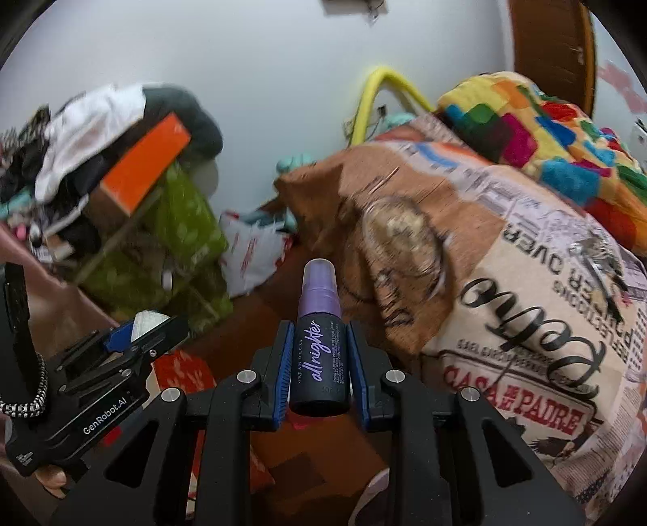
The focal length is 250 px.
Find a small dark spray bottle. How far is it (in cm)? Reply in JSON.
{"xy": [320, 356], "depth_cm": 9.5}
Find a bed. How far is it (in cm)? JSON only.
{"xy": [526, 324], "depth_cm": 23.0}
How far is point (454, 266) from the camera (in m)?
0.31
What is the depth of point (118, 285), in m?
0.51
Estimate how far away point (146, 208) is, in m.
0.46
